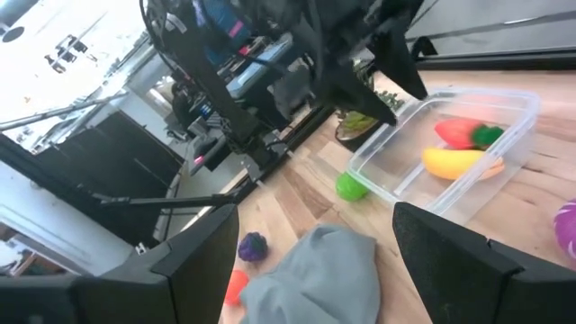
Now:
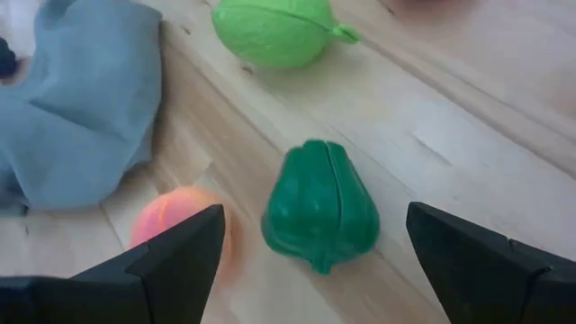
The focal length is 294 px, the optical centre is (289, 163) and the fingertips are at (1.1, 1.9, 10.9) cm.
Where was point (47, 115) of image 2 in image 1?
[312, 305]
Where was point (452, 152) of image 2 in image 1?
out of view
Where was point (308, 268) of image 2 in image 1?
out of view
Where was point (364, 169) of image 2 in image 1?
out of view
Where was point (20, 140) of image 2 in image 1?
[296, 319]
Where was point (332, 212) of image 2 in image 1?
out of view
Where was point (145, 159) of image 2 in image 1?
out of view
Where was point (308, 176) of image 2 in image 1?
out of view
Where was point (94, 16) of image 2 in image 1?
[341, 244]
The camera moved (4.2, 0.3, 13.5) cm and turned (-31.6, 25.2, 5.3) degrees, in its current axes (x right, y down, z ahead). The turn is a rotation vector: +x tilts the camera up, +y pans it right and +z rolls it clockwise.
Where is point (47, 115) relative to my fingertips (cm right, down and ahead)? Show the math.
Match in image 1: (312, 305)
Lens distortion: small
Without the rotation = (312, 305) rotated by (31.6, -25.2, -5.3) degrees = (184, 137)
Disparity in x = 184 - 47 = 137 px
Pixels from centre = 184 - 289 = -105 px
Depth = (focal length * move right - pixels from centre * move ahead) / disparity = (294 * 4.2 - (-105) * 13.5) / 137 = (1234.8 - (-1417.5)) / 137 = 2652.3 / 137 = 19.4 cm
Right of the camera: about -16.2 cm
Down from the camera: about -3.2 cm
Offset = (right, down, depth) - fingertips = (-16.2, -3.2, 19.4) - (1.1, 1.9, 10.9) = (-17.3, -5.1, 8.5) cm
Between the fingers? no
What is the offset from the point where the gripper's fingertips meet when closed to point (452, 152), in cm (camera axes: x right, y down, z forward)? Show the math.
Match in image 1: out of view, so can't triangulate
Estimated depth: about 13.4 cm
Right of the camera = (x - centre x) * depth / focal length = (452 - 289) * 13.4 / 294 = 7.4 cm
Down from the camera = (y - centre y) * depth / focal length = (152 - 163) * 13.4 / 294 = -0.5 cm
Offset = (right, down, depth) - fingertips = (7.4, -0.5, 13.4) - (1.1, 1.9, 10.9) = (6.3, -2.4, 2.5) cm
Between the fingers? no
